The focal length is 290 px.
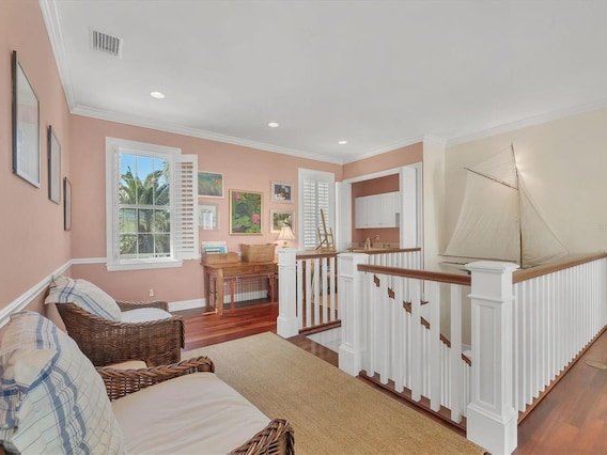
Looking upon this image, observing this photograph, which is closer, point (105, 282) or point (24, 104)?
point (24, 104)

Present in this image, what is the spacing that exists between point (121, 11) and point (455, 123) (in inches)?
165

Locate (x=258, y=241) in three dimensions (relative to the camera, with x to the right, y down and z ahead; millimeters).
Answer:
(-812, 258, 5059)

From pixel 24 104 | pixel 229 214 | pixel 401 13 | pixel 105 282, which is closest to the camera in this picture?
pixel 24 104

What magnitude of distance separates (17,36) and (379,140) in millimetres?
4567

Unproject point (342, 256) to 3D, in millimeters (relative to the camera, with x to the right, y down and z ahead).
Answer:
(342, 263, 2561)

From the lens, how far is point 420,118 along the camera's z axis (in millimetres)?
4046

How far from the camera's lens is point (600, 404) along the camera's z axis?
203cm

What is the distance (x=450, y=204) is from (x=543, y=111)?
1.71 m

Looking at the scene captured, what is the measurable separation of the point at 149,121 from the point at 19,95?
2.86 metres

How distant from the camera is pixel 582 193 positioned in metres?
3.72

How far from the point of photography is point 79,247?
356cm

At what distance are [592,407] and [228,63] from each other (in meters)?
3.88

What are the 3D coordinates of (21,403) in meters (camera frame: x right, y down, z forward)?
(-0.55, 0.35, 0.55)

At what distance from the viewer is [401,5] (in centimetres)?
203

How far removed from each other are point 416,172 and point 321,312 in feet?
9.21

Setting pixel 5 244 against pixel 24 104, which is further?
pixel 24 104

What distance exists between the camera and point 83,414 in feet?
2.26

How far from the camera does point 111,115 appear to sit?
375 cm

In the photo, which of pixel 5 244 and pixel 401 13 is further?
pixel 401 13

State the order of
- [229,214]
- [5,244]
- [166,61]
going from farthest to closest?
[229,214]
[166,61]
[5,244]

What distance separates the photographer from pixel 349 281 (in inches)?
98.1

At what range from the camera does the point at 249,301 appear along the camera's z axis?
4.91m
